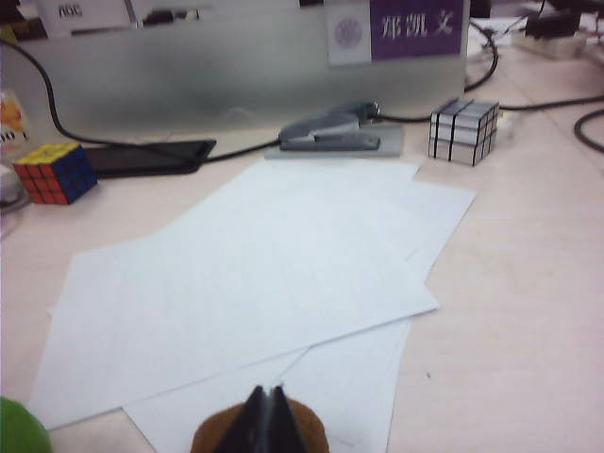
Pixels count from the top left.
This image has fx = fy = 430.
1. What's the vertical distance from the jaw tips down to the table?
~6.2 in
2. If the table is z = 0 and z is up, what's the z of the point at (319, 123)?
~1.4 in
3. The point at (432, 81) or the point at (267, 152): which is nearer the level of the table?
The point at (267, 152)
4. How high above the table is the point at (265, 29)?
~5.5 in
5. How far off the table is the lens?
~9.5 in
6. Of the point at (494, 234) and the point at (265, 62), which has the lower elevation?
The point at (494, 234)
